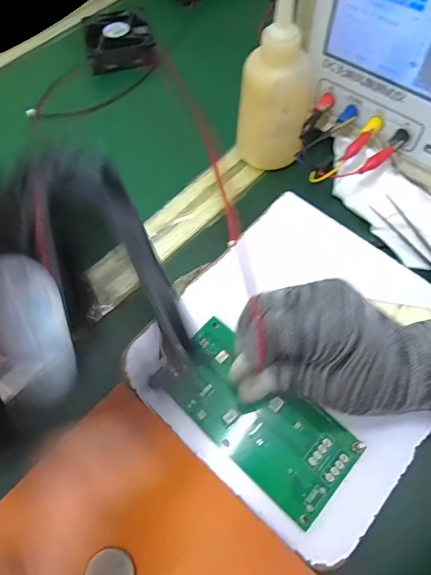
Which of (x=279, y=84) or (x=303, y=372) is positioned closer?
(x=303, y=372)

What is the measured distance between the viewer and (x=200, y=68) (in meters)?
0.540

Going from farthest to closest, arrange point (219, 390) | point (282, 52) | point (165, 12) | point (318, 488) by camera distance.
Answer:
point (165, 12), point (282, 52), point (219, 390), point (318, 488)

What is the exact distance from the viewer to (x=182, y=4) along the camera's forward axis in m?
0.537

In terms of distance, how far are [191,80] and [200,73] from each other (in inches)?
0.60

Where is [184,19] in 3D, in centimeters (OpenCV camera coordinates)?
(-4.0, -34.9, 53.1)

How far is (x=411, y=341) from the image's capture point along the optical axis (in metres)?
0.240

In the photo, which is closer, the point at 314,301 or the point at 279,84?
the point at 314,301

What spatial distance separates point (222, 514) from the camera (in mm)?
249

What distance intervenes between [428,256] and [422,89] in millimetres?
131

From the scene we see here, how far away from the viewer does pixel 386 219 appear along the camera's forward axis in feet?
1.157

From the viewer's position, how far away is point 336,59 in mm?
348

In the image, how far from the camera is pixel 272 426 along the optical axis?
26.9 centimetres

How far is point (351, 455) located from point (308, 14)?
13.32 inches

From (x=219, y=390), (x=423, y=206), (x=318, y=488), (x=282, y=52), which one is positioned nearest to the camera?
(x=318, y=488)

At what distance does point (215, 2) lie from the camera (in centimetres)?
53.6

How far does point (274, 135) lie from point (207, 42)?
10.48 inches

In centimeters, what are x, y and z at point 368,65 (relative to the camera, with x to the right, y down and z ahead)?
(12.5, -18.1, 33.4)

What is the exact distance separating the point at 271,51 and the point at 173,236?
167mm

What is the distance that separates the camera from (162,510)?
0.248 meters

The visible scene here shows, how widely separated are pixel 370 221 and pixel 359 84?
0.117 m

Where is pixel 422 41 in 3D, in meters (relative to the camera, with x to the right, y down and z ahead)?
(0.150, -0.178, 0.296)

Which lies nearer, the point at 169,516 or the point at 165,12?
the point at 169,516
